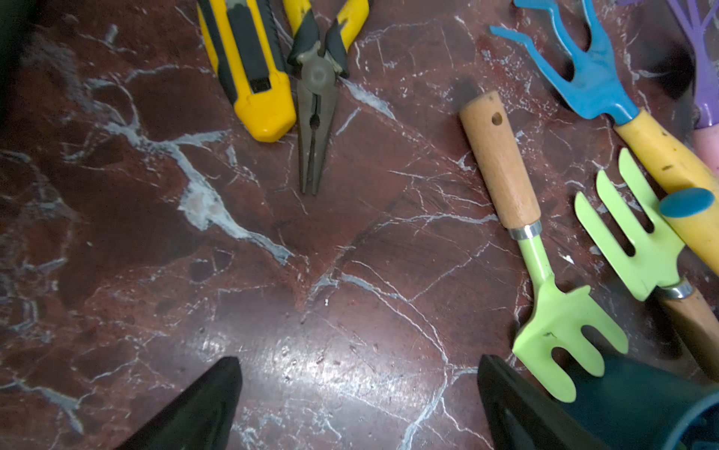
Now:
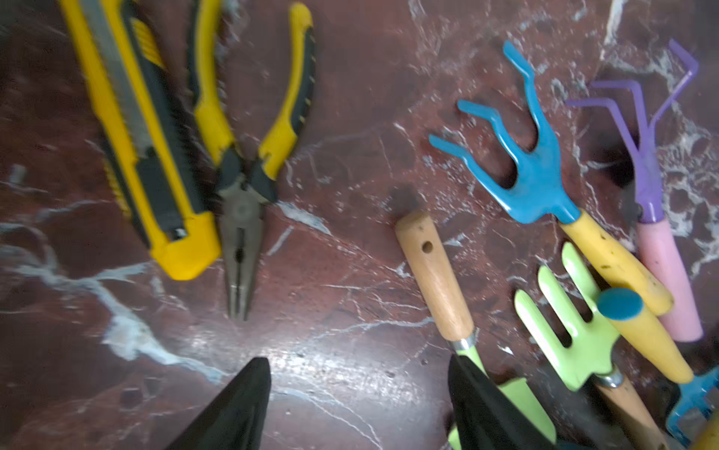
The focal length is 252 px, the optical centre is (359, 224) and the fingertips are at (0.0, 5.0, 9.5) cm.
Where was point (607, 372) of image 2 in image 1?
[674, 283]
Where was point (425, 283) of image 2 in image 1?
[492, 159]
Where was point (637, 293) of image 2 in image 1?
[704, 189]
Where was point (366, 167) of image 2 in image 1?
[428, 56]
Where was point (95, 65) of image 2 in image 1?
out of view
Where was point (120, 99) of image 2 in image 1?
out of view
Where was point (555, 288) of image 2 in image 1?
[614, 195]
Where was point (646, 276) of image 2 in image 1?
[710, 175]
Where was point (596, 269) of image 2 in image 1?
[655, 176]
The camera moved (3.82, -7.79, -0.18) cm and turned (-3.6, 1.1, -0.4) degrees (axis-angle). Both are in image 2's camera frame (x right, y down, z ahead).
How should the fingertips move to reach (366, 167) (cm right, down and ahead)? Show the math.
Same point in image 1: (428, 56)
Lens distortion: small
Without the rotation = (428, 56) rotated by (3.6, -1.1, 0.4) degrees = (427, 34)
Disparity in y = 34 − 167 = -133 px
Pixels from centre = 34 − 224 = -190 px
Depth = (focal length × move down − pixels from centre × move ahead) / disparity = (252 × (-7.79) − (-190) × (-0.18)) / (-133) = (-1963.08 − 34.2) / (-133) = -1997.28 / (-133) = 15.0 cm
Right of the camera ≈ 0.4 cm
Down from the camera ≈ -3.2 cm
From the fingertips = (right, down, depth) − fingertips = (0.4, -3.2, 15.0) − (0.0, 5.0, 9.5) = (0.4, -8.2, 5.5) cm
Would closing now pinch that exact spot? no
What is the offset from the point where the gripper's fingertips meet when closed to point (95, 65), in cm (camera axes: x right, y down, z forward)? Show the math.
Same point in image 1: out of view, so can't triangulate
Depth ≈ 11.2 cm
Right of the camera ≈ -11.8 cm
Down from the camera ≈ -6.6 cm
From the fingertips = (right, down, depth) − fingertips = (-11.8, -6.6, 11.2) − (0.0, 5.0, 9.5) = (-11.8, -11.6, 1.7) cm
Would closing now pinch that exact spot? no
